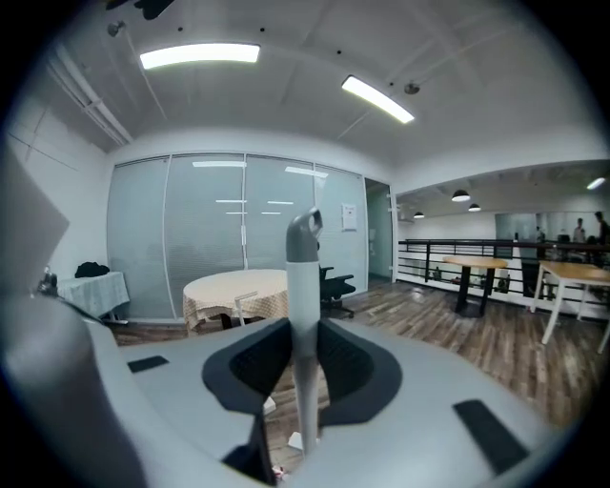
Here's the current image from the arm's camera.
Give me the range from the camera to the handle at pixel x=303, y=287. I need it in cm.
About 10 cm.
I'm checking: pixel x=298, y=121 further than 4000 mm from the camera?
No.
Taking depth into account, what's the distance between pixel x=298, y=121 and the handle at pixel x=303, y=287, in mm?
About 2947 mm.
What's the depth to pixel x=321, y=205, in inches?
About 90 in.
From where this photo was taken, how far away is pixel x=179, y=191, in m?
About 1.46 m.
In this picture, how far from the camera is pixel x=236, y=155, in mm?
About 1730 mm.
